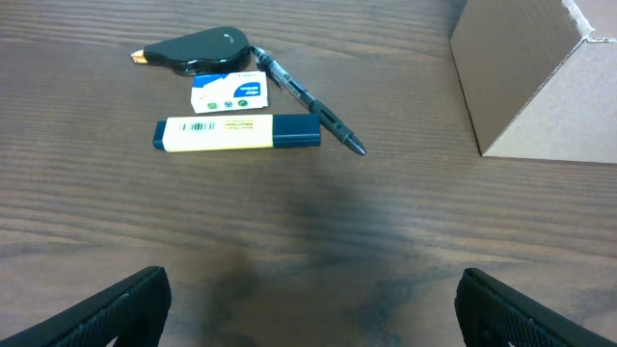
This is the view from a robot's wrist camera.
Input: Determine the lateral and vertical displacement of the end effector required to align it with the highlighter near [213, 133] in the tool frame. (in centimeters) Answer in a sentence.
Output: The move is 6.6 centimetres left and 0.3 centimetres up.
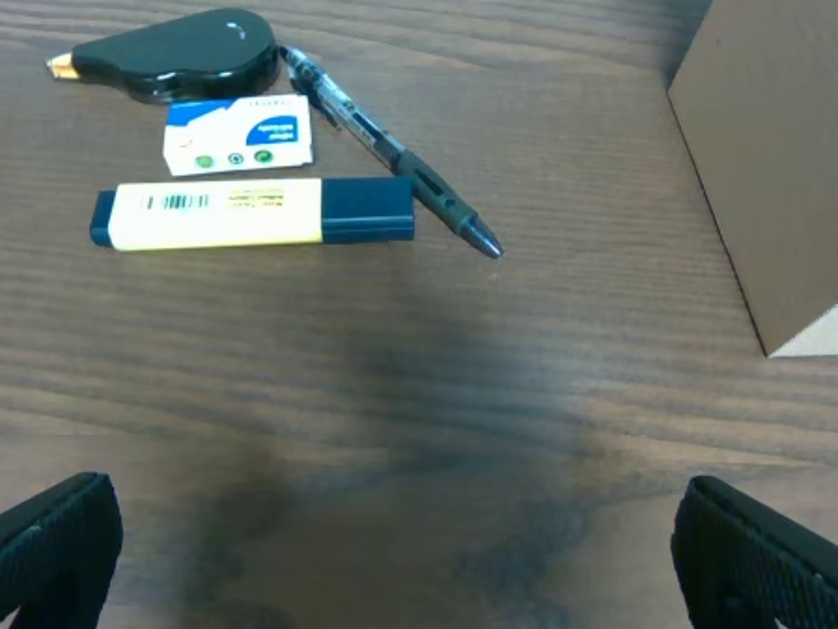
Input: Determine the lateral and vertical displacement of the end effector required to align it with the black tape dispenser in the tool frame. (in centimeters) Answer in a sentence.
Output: The move is 8.1 centimetres left and 5.0 centimetres up.
